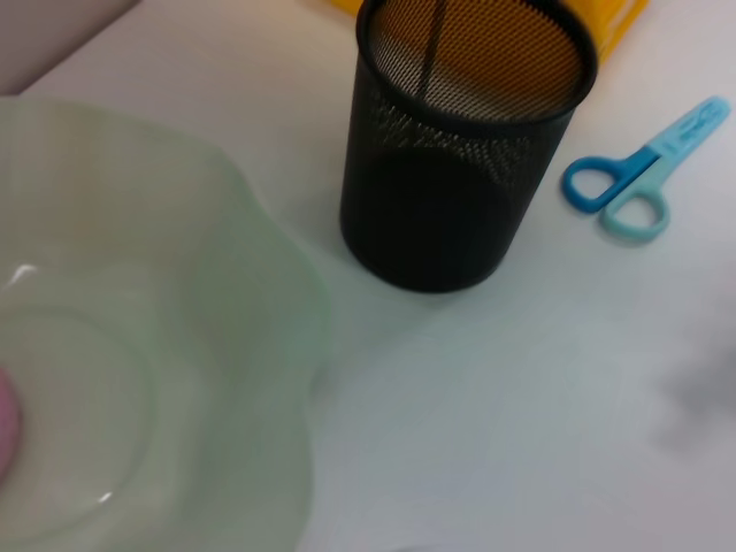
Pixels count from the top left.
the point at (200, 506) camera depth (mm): 237
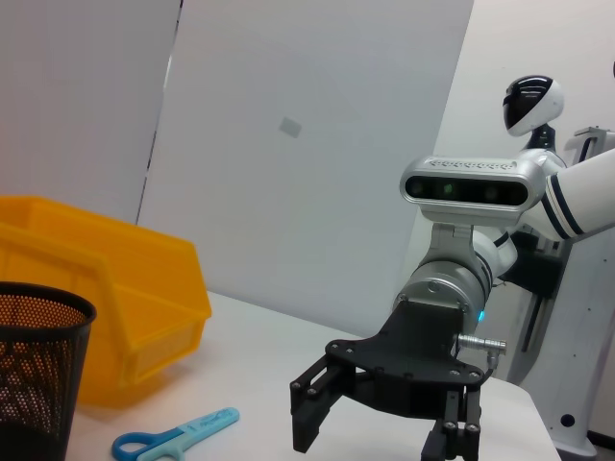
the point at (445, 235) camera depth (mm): 458
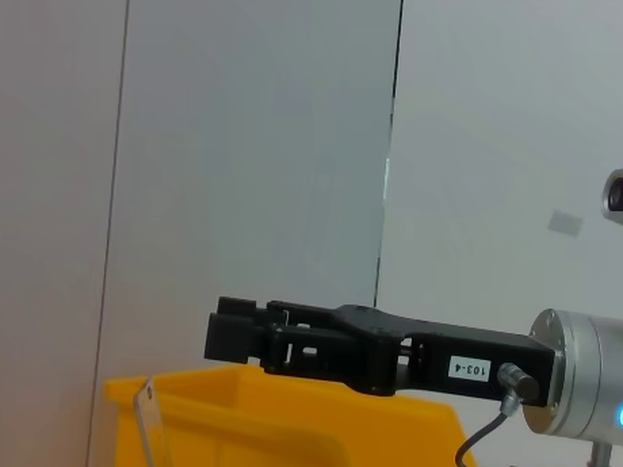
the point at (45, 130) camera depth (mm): 523
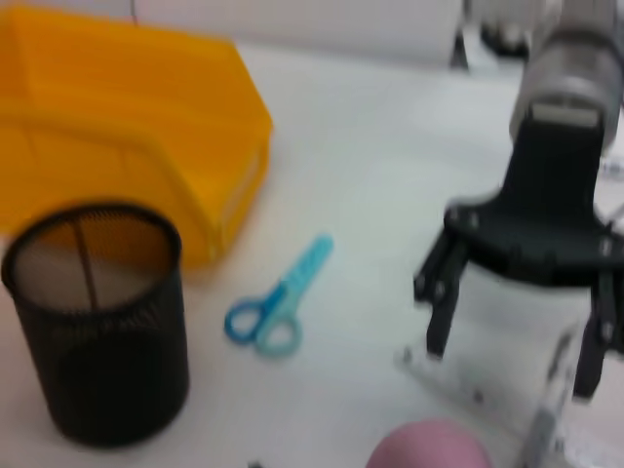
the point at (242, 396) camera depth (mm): 357
